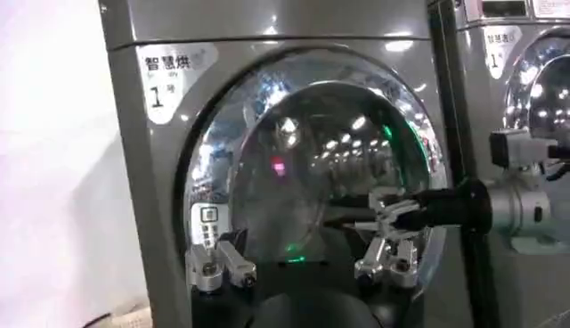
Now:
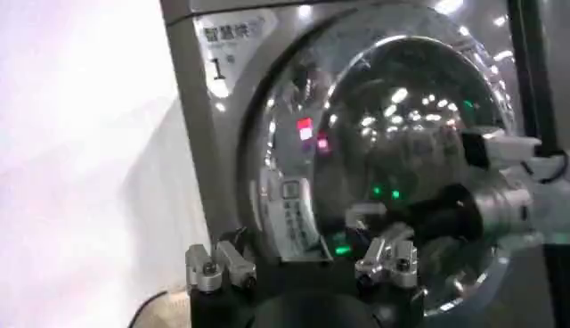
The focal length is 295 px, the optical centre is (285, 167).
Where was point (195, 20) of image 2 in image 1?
[138, 48]
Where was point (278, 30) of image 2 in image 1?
[218, 64]
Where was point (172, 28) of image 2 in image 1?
[114, 54]
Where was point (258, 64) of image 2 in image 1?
[198, 94]
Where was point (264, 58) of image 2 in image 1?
[205, 89]
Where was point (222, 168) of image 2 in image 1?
[157, 192]
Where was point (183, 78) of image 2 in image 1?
[123, 104]
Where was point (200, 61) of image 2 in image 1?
[141, 88]
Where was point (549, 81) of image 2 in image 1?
[467, 120]
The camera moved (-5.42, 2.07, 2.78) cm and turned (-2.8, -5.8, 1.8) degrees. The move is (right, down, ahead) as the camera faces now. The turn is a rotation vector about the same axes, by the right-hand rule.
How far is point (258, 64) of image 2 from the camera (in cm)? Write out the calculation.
Same point in image 1: (198, 94)
Lens distortion: small
Corrected for the turn = (198, 94) rotated by (2.8, 5.8, -1.8) degrees = (226, 83)
Shift in x = 226 − 258 = -32 px
Pixels from centre = 226 − 285 = -59 px
Depth = (focal length × move right − pixels from centre × move ahead) ÷ shift = (295 × (-5.42) − (-59) × 2.78) ÷ (-32) = (-1598.9 − (-164.02)) ÷ (-32) = -1434.88 ÷ (-32) = 44.8 cm
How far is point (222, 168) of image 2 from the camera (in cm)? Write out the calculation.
Same point in image 1: (157, 192)
Lens distortion: small
Corrected for the turn = (157, 192) rotated by (2.8, 5.8, -1.8) degrees = (192, 180)
Shift in x = 192 − 222 = -30 px
Pixels from centre = 192 − 285 = -93 px
Depth = (focal length × move right − pixels from centre × move ahead) ÷ shift = (295 × (-5.42) − (-93) × 2.78) ÷ (-30) = (-1598.9 − (-258.54)) ÷ (-30) = -1340.36 ÷ (-30) = 44.7 cm
